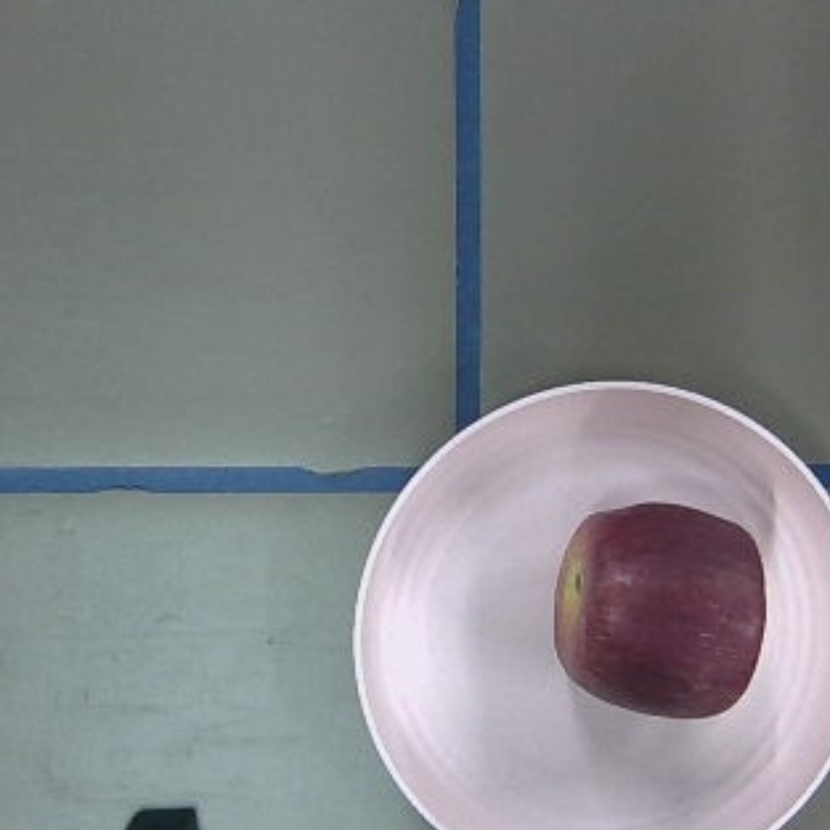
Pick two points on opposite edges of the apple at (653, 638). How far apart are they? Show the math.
Real size ~ 7.4 cm
Edge pixels: (639, 714), (680, 506)
Apparent size = sqrt((680 - 639)**2 + (714 - 506)**2) = 212 px
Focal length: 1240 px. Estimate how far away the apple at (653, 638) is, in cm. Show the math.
Distance = focal length * real size / apparent size = 1240 * 7.4 / 212 = 43.3 cm
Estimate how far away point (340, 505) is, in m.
0.49
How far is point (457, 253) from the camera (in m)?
0.48
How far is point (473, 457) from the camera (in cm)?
46.9
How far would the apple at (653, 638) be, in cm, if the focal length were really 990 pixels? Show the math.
Distance = focal length * real size / apparent size = 990 * 7.4 / 212 = 34.6 cm
